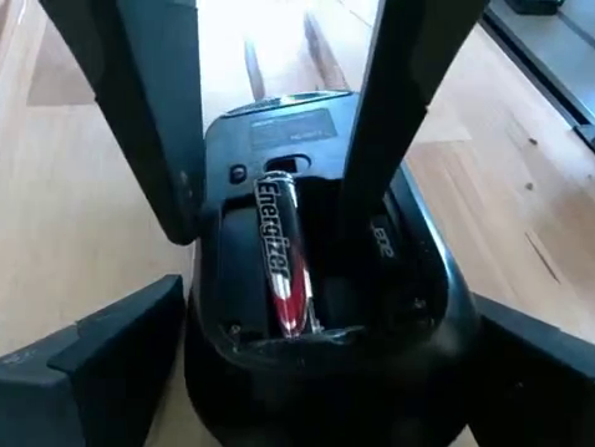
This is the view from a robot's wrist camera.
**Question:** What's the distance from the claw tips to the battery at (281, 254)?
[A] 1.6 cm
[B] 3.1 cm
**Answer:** B

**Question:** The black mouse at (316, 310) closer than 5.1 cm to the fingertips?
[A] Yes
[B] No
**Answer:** A

